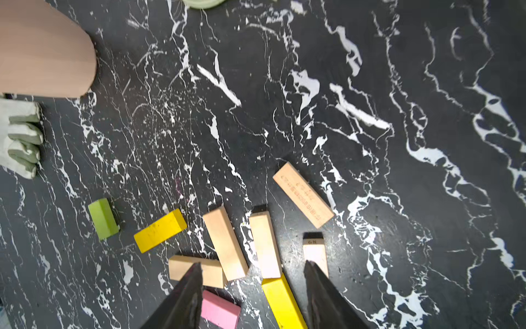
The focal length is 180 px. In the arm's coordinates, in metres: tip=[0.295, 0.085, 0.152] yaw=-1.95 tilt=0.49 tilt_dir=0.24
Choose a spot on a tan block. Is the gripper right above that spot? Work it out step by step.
Tan block: at (289, 179)
Going straight down, the gripper lands at: (290, 201)
Error right in the picture ~ 0.001 m
Error up in the picture ~ 0.028 m
Picture right, in the arm's axes = (cos(yaw), sin(yaw)) = (cos(-1.95), sin(-1.95)) = (-0.370, -0.929)
Picture up, in the arm's axes = (-sin(yaw), cos(yaw)) = (0.929, -0.370)
Move = error right * picture right + error up * picture up = 0.001 * (-0.370, -0.929) + 0.028 * (0.929, -0.370) = (0.026, -0.011) m
New position = tip + move = (0.295, 0.085) + (0.026, -0.011) = (0.321, 0.074) m
Length of the move = sqrt(0.026**2 + (-0.011)**2) = 0.028 m
Lined up (within 0.02 m)? 0.028 >= 0.02, so no
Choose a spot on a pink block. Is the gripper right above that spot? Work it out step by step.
Pink block: at (220, 311)
Going straight down, the gripper lands at: (290, 201)
Error right in the picture ~ -0.091 m
Error up in the picture ~ -0.149 m
Picture right, in the arm's axes = (cos(yaw), sin(yaw)) = (cos(-1.95), sin(-1.95)) = (-0.370, -0.929)
Picture up, in the arm's axes = (-sin(yaw), cos(yaw)) = (0.929, -0.370)
Move = error right * picture right + error up * picture up = -0.091 * (-0.370, -0.929) + (-0.149) * (0.929, -0.370) = (-0.105, 0.140) m
New position = tip + move = (0.295, 0.085) + (-0.105, 0.140) = (0.190, 0.225) m
Length of the move = sqrt((-0.105)**2 + 0.140**2) = 0.175 m
Lined up (within 0.02 m)? 0.175 >= 0.02, so no
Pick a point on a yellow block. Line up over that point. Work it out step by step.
Yellow block: at (170, 224)
Going straight down, the gripper lands at: (290, 201)
Error right in the picture ~ -0.169 m
Error up in the picture ~ -0.041 m
Picture right, in the arm's axes = (cos(yaw), sin(yaw)) = (cos(-1.95), sin(-1.95)) = (-0.370, -0.929)
Picture up, in the arm's axes = (-sin(yaw), cos(yaw)) = (0.929, -0.370)
Move = error right * picture right + error up * picture up = -0.169 * (-0.370, -0.929) + (-0.041) * (0.929, -0.370) = (0.024, 0.172) m
New position = tip + move = (0.295, 0.085) + (0.024, 0.172) = (0.319, 0.257) m
Length of the move = sqrt(0.024**2 + 0.172**2) = 0.174 m
Lined up already (within 0.02 m)? 0.174 >= 0.02, so no
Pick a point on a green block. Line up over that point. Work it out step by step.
Green block: at (103, 218)
Going straight down, the gripper lands at: (290, 201)
Error right in the picture ~ -0.307 m
Error up in the picture ~ -0.048 m
Picture right, in the arm's axes = (cos(yaw), sin(yaw)) = (cos(-1.95), sin(-1.95)) = (-0.370, -0.929)
Picture up, in the arm's axes = (-sin(yaw), cos(yaw)) = (0.929, -0.370)
Move = error right * picture right + error up * picture up = -0.307 * (-0.370, -0.929) + (-0.048) * (0.929, -0.370) = (0.069, 0.303) m
New position = tip + move = (0.295, 0.085) + (0.069, 0.303) = (0.364, 0.388) m
Length of the move = sqrt(0.069**2 + 0.303**2) = 0.311 m
Lined up already (within 0.02 m)? 0.311 >= 0.02, so no
